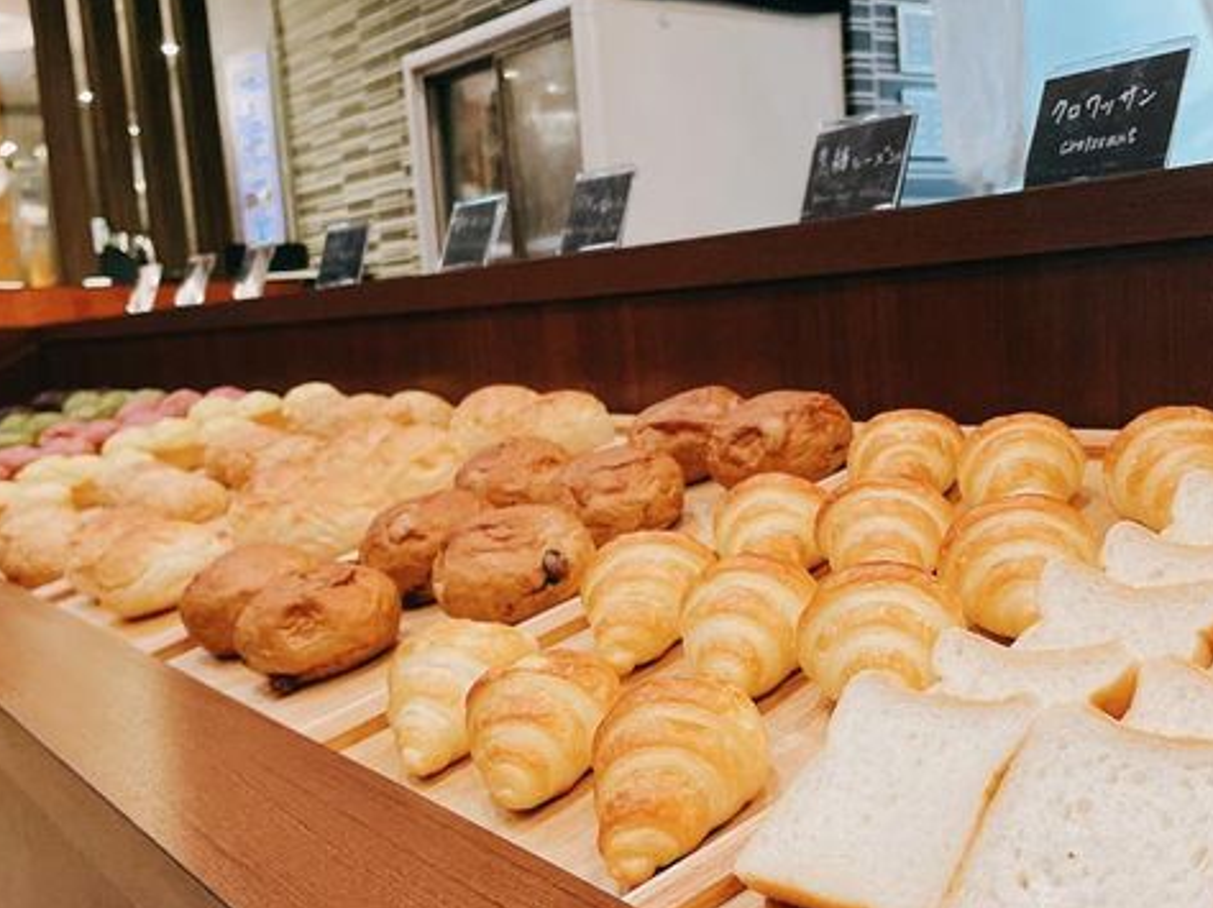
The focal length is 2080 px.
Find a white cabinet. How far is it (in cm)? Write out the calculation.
Location: (623, 111)
Endpoints: (408, 126), (838, 95)
Size in pixels = √((838 − 408)² + (126 − 95)²) = 431 px
True size ≈ 54.3 cm
Distance = focal length × true size ÷ size in pixels = 2080 × 54.3 ÷ 431 = 262.1 cm
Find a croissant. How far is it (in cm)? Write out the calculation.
Location: (674, 771)
Endpoints: (607, 868), (730, 689)
Size in pixels = √((730 − 607)² + (868 − 689)²) = 217 px
True size ≈ 7.7 cm
Distance = focal length × true size ÷ size in pixels = 2080 × 7.7 ÷ 217 = 73.8 cm
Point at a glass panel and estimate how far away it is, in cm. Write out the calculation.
Location: (541, 139)
Endpoints: (541, 254), (543, 39)
Size in pixels = √((543 − 541)² + (254 − 39)²) = 215 px
True size ≈ 28.5 cm
Distance = focal length × true size ÷ size in pixels = 2080 × 28.5 ÷ 215 = 275.7 cm
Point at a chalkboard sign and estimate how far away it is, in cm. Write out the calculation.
Location: (1106, 118)
Endpoints: (1027, 167), (1186, 72)
Size in pixels = √((1186 − 1027)² + (167 − 72)²) = 185 px
True size ≈ 9.4 cm
Distance = focal length × true size ÷ size in pixels = 2080 × 9.4 ÷ 185 = 105.7 cm
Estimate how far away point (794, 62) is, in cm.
262.2
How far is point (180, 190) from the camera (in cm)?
396.0
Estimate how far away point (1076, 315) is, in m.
1.02
